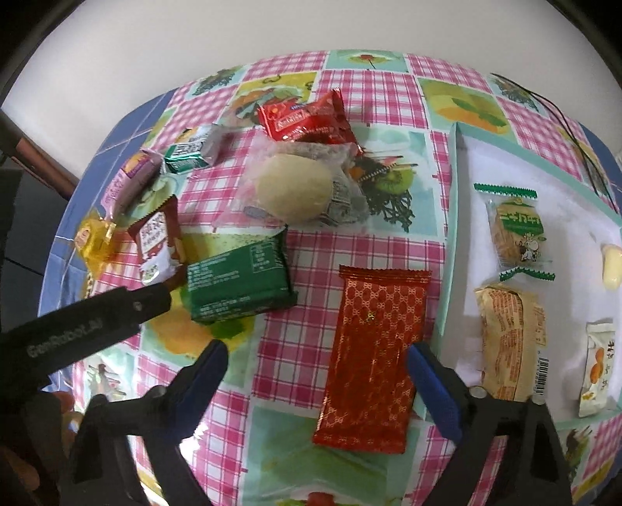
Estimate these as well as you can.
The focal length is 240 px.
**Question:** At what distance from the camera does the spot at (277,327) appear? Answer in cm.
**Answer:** 15.9cm

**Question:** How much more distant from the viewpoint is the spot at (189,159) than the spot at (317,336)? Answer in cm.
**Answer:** 4.5cm

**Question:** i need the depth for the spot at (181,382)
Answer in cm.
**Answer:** 7.0cm

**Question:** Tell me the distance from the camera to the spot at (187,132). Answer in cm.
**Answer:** 21.5cm

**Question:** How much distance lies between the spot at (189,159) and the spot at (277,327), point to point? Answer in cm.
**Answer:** 18.7cm

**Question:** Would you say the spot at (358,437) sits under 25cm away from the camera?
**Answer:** yes

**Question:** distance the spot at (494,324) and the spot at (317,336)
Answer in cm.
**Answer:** 11.4cm

